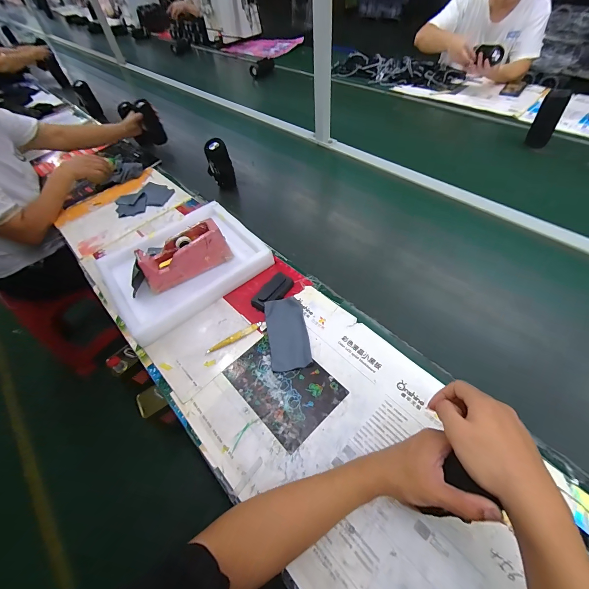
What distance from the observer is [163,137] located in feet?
4.093

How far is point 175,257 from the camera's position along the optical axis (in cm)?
64.9

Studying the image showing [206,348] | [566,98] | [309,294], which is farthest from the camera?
[566,98]

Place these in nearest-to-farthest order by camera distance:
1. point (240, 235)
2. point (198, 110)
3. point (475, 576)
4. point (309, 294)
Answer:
point (475, 576) < point (309, 294) < point (240, 235) < point (198, 110)

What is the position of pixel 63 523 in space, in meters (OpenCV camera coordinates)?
(-0.868, 0.860, 1.092)

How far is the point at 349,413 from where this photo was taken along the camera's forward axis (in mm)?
505

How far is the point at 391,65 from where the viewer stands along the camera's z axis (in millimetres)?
1453

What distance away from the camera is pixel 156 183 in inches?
40.16

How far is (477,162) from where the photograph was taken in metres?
1.200

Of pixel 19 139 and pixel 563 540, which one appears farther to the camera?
pixel 19 139

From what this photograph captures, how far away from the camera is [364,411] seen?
0.504 metres

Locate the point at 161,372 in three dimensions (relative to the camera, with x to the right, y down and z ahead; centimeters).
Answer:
(-26.7, 15.7, 58.3)

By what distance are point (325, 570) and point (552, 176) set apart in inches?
54.86

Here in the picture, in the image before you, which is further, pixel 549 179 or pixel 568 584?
pixel 549 179

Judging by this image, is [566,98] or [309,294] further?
[566,98]

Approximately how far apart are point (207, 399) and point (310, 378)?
0.650 feet

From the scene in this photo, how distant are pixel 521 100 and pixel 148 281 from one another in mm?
1575

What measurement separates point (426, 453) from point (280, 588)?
0.961 feet

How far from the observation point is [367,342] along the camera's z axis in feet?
1.904

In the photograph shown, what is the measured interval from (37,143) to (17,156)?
157mm

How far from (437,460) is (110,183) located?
4.011 ft

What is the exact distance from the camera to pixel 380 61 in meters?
1.487

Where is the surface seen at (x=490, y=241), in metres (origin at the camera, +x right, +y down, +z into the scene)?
(0.554, -0.151, 0.821)
